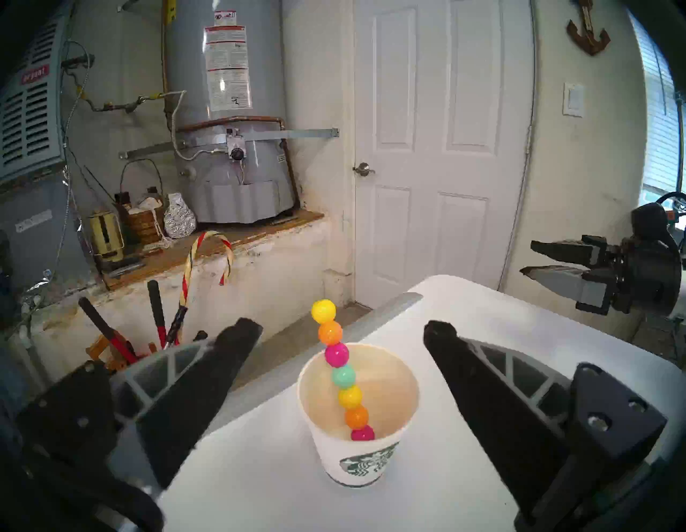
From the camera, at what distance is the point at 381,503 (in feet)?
0.54

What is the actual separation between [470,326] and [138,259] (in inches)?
45.04

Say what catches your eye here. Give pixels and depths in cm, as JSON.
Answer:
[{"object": "white paper cup", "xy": [359, 460], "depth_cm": 14.3}, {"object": "marker", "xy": [343, 375], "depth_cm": 17.7}]

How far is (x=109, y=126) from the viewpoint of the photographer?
1127mm

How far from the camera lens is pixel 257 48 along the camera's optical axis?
3.520 feet

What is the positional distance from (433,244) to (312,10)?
1367mm

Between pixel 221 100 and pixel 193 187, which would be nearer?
pixel 221 100

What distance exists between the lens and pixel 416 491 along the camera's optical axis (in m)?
0.17

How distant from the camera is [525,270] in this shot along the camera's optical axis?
0.27m

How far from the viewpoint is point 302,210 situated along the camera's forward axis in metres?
1.65

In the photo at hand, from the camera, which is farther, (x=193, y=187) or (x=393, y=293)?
(x=393, y=293)

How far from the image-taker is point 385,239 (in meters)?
1.42

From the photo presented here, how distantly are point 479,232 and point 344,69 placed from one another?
1002mm

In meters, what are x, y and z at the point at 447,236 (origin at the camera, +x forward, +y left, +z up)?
(1.199, -0.495, 0.132)

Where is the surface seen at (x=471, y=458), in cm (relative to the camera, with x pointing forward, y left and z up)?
(19.1, -10.9, -16.2)

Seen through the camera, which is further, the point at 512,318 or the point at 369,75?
the point at 369,75

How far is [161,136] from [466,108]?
159.5 centimetres

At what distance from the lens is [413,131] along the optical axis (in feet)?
3.69
